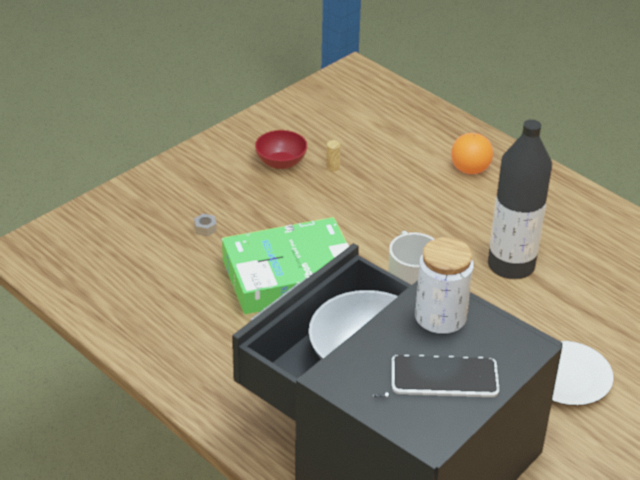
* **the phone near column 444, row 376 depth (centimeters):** 185
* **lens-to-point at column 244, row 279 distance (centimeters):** 228
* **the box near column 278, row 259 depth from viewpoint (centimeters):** 232
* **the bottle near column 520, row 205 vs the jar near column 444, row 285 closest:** jar
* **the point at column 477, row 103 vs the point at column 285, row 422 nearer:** point at column 285, row 422
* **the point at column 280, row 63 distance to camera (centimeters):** 450
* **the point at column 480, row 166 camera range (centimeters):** 257
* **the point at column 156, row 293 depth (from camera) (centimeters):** 233
